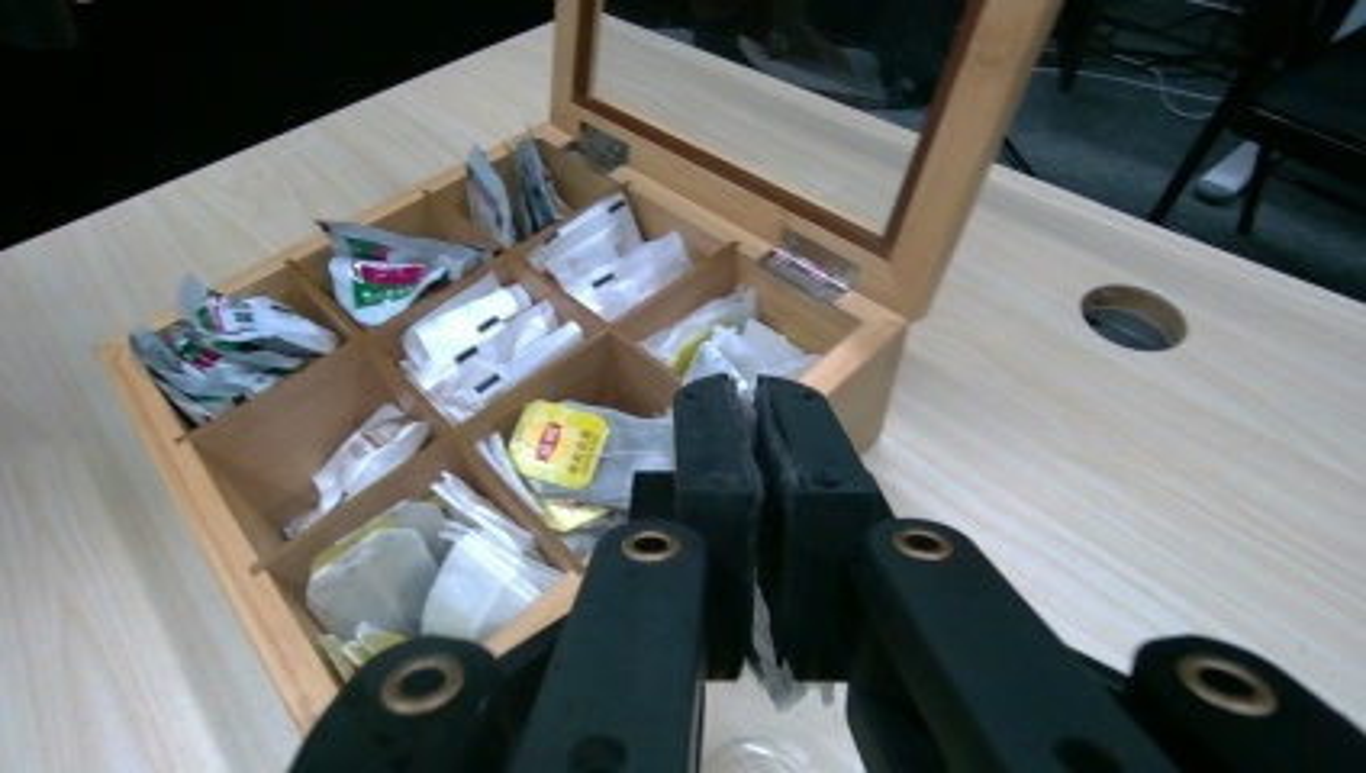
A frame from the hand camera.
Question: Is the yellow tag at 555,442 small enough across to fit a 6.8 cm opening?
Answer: Yes

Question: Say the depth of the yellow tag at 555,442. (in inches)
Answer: 9.7 in

